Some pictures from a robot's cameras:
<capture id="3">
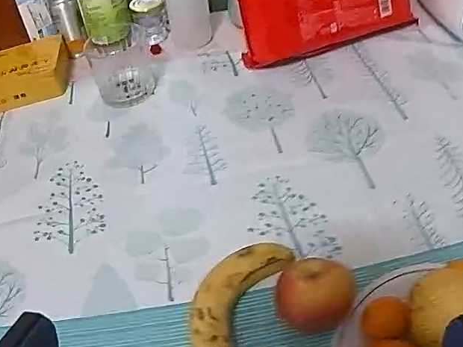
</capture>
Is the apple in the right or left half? right
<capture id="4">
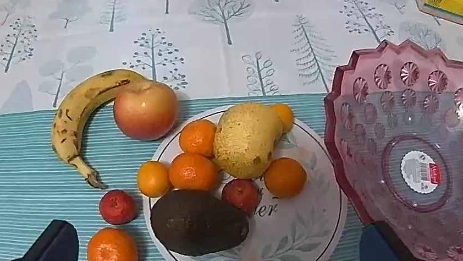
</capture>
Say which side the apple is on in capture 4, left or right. left
